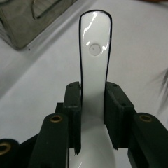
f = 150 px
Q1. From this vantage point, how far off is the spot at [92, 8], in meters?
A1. 0.242 meters.

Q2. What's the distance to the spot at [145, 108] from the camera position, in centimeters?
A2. 20.1 centimeters.

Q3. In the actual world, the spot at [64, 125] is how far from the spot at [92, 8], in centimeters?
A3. 22.7 centimeters.

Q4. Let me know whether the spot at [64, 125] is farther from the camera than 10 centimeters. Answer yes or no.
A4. No.

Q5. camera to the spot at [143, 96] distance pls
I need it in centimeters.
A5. 20.6 centimeters.

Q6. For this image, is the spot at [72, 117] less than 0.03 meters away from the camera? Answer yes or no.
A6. No.

